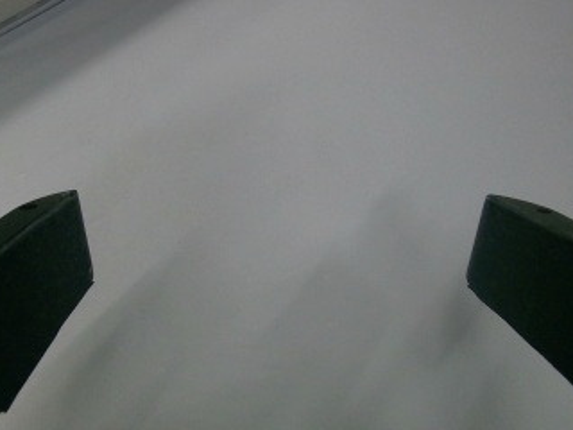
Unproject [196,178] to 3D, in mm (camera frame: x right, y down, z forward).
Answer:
(-31, -13, 132)

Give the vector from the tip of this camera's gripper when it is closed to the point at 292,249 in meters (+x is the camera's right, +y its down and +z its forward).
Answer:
(0.002, 0.009, 0.012)

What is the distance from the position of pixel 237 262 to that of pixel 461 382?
7.1 cm

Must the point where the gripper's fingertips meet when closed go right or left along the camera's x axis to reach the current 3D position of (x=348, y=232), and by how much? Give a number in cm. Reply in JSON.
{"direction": "right", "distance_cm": 2.0}

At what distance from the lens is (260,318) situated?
0.372 feet

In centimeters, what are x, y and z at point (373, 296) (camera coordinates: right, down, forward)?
(2.6, 2.4, 11.9)

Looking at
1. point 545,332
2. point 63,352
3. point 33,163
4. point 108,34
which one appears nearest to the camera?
point 545,332

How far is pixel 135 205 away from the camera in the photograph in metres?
0.126

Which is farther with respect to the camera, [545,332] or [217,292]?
[217,292]

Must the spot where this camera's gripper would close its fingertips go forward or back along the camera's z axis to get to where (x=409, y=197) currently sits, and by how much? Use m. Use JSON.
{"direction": "forward", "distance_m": 0.023}

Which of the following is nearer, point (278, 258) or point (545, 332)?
point (545, 332)

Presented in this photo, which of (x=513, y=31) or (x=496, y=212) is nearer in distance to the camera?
(x=496, y=212)

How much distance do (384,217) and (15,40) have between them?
0.166m

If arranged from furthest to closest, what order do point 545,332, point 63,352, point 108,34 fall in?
point 108,34, point 63,352, point 545,332

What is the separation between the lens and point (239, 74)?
0.505ft

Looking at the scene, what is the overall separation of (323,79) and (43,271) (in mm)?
123

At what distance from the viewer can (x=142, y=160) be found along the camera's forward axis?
0.134 metres

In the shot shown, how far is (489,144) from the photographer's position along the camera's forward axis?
14.8 centimetres

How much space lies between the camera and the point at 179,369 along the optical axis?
0.346ft

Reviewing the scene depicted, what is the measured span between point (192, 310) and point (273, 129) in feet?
0.232

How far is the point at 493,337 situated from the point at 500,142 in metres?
0.072

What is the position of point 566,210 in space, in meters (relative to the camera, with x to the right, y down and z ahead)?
(0.093, -0.001, 0.138)

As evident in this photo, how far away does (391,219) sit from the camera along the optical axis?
0.430 feet

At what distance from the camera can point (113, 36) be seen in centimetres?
15.8

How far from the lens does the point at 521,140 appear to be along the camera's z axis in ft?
0.491

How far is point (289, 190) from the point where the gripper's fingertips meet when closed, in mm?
23

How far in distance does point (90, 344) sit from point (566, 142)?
0.176 meters
